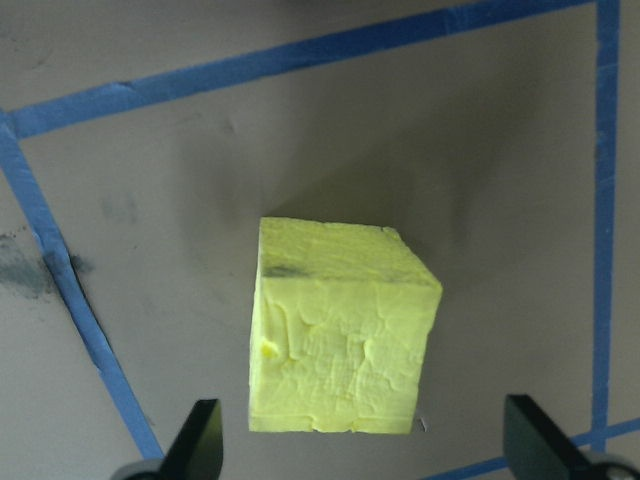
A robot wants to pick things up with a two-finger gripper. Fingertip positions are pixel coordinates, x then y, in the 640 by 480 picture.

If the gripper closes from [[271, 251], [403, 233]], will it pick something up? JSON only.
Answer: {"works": false, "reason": "too_narrow"}

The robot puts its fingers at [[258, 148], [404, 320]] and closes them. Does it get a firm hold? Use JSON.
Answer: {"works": false, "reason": "finger_hits_object"}

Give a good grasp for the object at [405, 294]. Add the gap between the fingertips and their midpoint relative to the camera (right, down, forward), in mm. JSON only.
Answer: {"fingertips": [[238, 375], [435, 268]], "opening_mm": 90, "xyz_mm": [4, 34, 184]}

